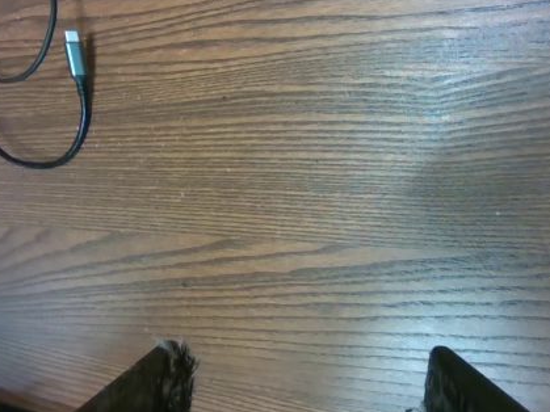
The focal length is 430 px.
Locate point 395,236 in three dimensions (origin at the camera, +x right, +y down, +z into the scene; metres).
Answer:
(0.068, 0.017, 0.234)

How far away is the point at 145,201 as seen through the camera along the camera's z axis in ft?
1.029

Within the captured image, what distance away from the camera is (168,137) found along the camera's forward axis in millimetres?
289

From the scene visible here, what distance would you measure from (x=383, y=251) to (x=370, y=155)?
0.056 meters

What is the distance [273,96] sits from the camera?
0.808 feet

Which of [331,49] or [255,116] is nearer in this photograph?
[331,49]

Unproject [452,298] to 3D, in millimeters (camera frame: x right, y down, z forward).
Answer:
(99, 52, 228)

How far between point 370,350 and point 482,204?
0.115m

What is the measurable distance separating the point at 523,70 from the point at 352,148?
3.57 inches

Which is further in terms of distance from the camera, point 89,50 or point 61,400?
point 61,400

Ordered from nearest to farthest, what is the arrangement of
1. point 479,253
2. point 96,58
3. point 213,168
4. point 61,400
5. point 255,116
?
point 479,253
point 255,116
point 213,168
point 96,58
point 61,400

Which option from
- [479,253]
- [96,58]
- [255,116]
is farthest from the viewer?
[96,58]

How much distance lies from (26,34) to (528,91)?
1.090 feet

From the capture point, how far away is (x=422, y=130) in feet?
0.700

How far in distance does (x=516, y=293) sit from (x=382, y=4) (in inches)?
6.42

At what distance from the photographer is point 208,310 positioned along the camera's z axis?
314 millimetres

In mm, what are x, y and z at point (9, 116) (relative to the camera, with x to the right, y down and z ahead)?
(-208, -71, 355)

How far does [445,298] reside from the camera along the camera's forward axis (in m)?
0.230

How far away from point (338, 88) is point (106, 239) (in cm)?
21.9

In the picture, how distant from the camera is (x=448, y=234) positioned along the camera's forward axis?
8.67 inches

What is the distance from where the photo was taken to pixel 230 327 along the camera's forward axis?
1.011ft

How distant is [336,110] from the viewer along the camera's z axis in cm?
23.2

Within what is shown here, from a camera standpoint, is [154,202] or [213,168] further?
[154,202]
